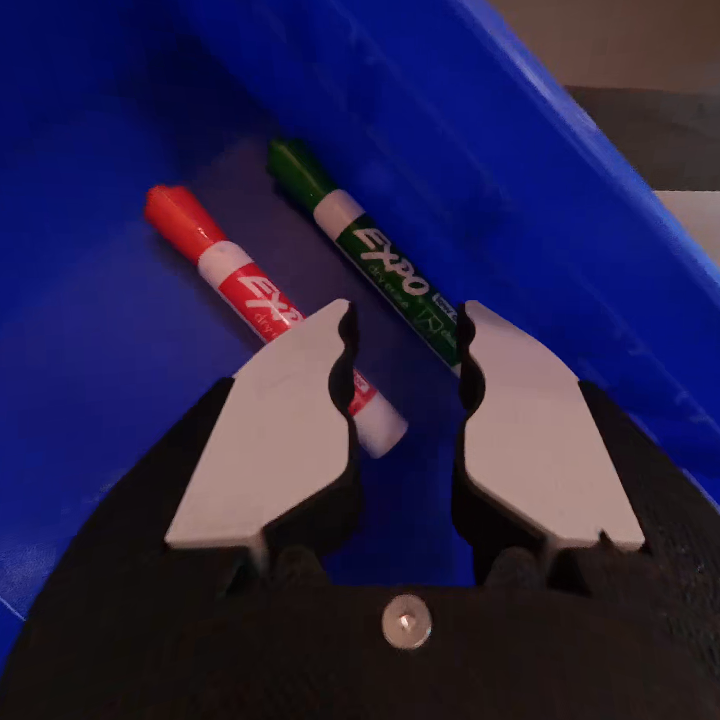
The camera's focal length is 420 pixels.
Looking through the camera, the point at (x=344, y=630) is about 2.0 in away.
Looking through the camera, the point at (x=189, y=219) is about 5.8 in away.
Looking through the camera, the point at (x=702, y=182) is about 6.9 in away.
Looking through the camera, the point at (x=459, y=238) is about 4.8 in away.
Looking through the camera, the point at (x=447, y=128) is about 3.6 in away.
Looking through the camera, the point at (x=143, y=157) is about 6.5 in away.
